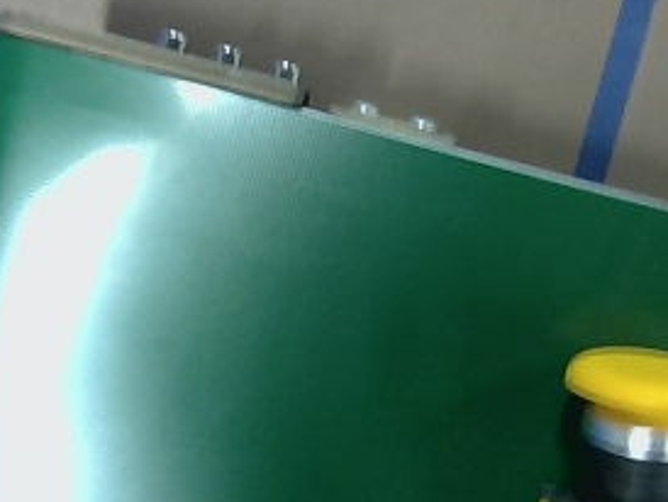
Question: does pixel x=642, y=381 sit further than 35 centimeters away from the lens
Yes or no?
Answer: no

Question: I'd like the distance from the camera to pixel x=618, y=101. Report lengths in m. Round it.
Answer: Approximately 0.34 meters.

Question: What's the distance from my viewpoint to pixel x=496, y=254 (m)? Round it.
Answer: I'd estimate 0.28 meters.

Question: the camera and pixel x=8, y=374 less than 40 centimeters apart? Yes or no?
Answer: yes

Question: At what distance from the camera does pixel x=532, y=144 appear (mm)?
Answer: That's 348 millimeters.

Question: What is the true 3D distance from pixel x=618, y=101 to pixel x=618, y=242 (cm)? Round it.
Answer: Approximately 8 centimeters.

